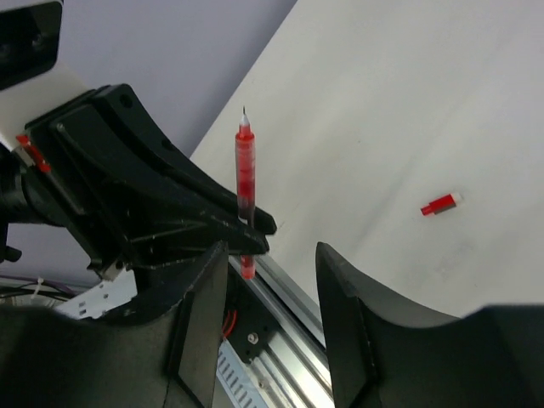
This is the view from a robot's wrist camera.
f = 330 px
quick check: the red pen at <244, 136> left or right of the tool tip left
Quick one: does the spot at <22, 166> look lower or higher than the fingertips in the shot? higher
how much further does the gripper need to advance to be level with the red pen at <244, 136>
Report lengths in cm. about 5.2 centimetres
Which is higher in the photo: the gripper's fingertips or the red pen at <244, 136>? the red pen at <244, 136>
